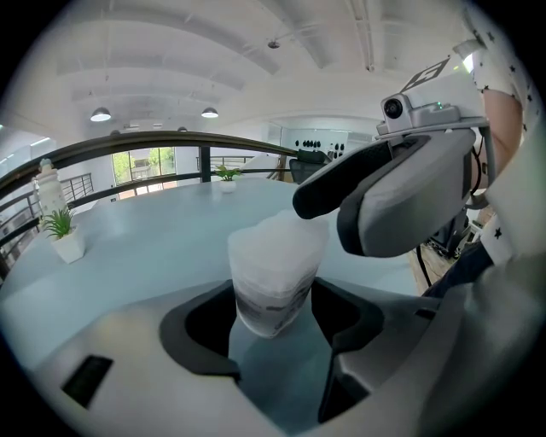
1. Depth ordering question: the spot at pixel 214,172 in front of the spot at pixel 289,103 relative to the camera? Answer yes or no.
yes
2. Depth ordering question: the spot at pixel 319,117 in front of the spot at pixel 216,250 relative to the camera? Answer yes or no.
no
3. Depth ordering question: the spot at pixel 213,201 in front of the spot at pixel 329,252 relative to the camera? Answer yes or no.
no
4. Work out how far the spot at pixel 270,211 is from the camera's viewpoint. I need it in centimeters. Reply in plain English.
In this image, the depth of the spot at pixel 270,211 is roughly 32.2 cm.
